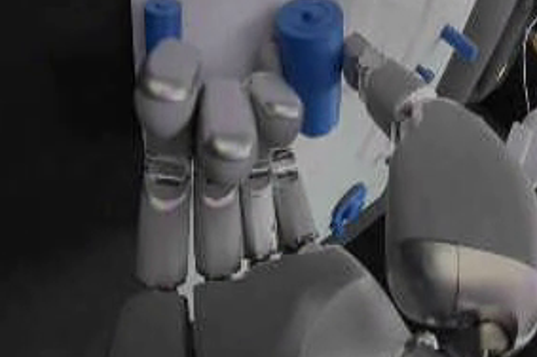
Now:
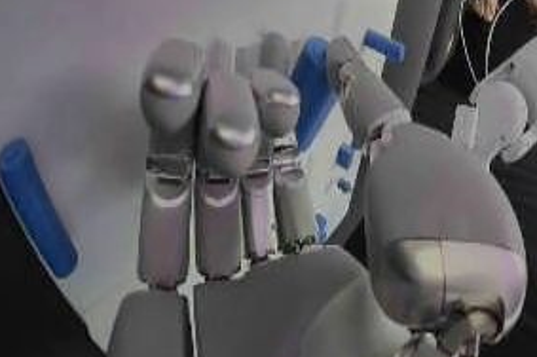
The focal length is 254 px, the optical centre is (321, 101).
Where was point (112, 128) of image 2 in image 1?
[240, 19]
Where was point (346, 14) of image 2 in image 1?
[434, 1]
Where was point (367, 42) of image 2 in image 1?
[443, 35]
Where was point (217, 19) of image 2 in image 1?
out of view
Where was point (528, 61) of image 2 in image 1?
out of view
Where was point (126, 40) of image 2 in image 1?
out of view
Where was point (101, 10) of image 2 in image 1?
out of view
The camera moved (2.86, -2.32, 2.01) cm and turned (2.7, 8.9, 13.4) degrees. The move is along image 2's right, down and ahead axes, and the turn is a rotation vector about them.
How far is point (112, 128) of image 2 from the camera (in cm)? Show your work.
Same point in image 1: (240, 19)
Lens distortion: too large to triangulate
Estimated depth ≈ 8.7 cm
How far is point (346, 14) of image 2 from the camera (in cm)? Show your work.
Same point in image 1: (434, 1)
Lens distortion: too large to triangulate
Estimated depth ≈ 21.2 cm
